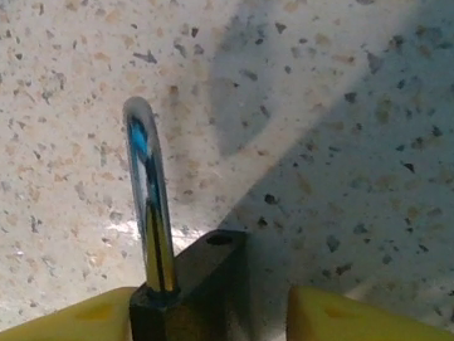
Input: I'm trying to aim at the thin shackle — tell me the sideways and up/down shift.
Options: 0.012 metres to the left / 0.028 metres down | 0.012 metres to the left / 0.028 metres up
Output: 0.012 metres to the left / 0.028 metres up
Input: Which way, and how far, should the hand shift sideways to be centered on the padlock?
Output: 0.004 metres to the left
